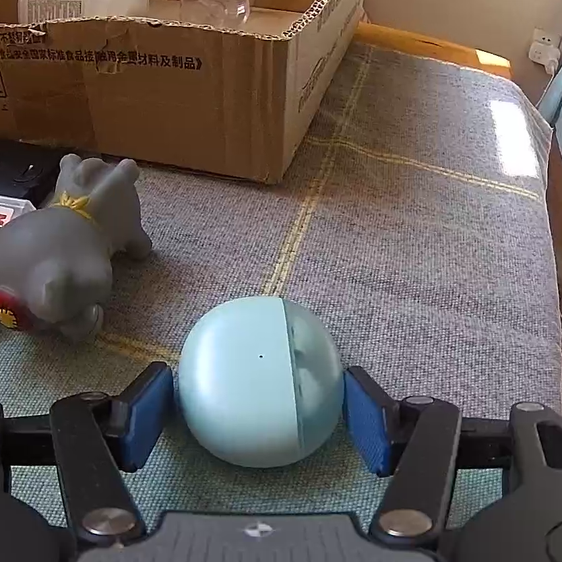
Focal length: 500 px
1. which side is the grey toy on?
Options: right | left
left
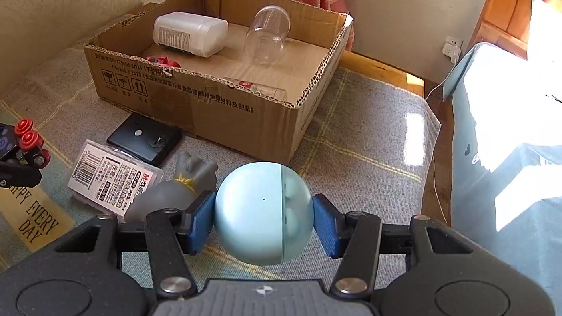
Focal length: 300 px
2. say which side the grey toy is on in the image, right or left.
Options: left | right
left
